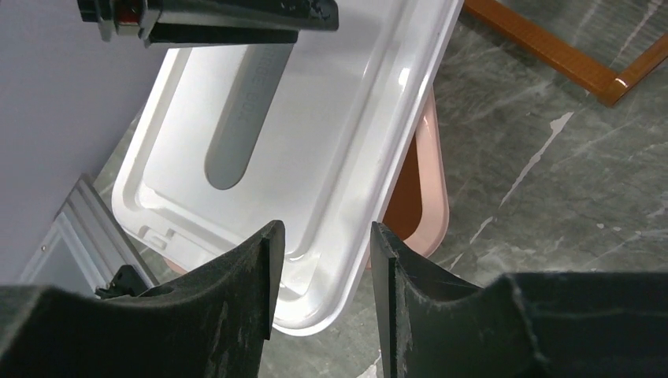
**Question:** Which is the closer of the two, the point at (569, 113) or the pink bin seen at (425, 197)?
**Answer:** The pink bin seen at (425, 197) is the nearer one.

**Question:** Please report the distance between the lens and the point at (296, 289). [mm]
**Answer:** I'd estimate 193 mm.

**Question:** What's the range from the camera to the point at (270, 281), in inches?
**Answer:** I'd estimate 4.7 in.

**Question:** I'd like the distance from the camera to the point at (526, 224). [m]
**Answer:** Around 0.293 m.

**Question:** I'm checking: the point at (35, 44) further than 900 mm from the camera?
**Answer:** No

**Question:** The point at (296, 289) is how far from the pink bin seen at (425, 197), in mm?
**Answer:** Just about 89 mm.

